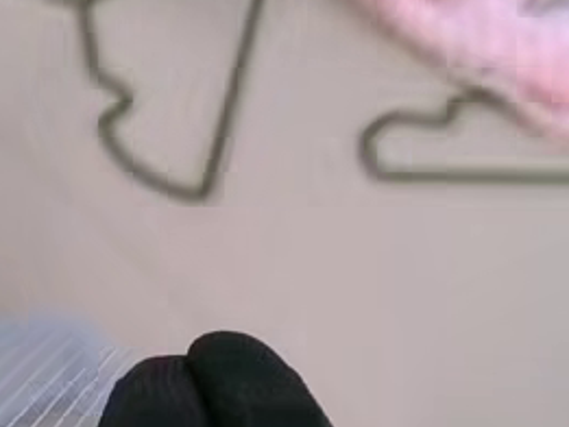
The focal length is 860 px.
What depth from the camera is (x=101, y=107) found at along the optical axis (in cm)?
39.2

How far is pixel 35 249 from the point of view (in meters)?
0.307

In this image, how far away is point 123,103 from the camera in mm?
399

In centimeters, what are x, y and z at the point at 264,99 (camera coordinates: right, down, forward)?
(-1.1, -5.5, 43.6)

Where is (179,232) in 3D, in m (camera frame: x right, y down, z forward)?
(-0.041, 0.007, 0.337)

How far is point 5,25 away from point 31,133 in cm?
9.5

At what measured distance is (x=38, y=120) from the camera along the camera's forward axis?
37.2 cm

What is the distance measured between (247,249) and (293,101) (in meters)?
0.125

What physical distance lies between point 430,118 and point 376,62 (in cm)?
5.8

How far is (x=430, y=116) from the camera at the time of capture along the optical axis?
465 mm

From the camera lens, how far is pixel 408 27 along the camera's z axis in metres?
0.510

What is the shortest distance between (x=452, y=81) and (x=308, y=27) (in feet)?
0.282

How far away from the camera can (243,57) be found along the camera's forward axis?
1.522 ft

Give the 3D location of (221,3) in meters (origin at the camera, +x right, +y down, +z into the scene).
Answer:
(-0.037, -0.119, 0.509)

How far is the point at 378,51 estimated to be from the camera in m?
0.512

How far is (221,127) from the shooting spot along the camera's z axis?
405 mm
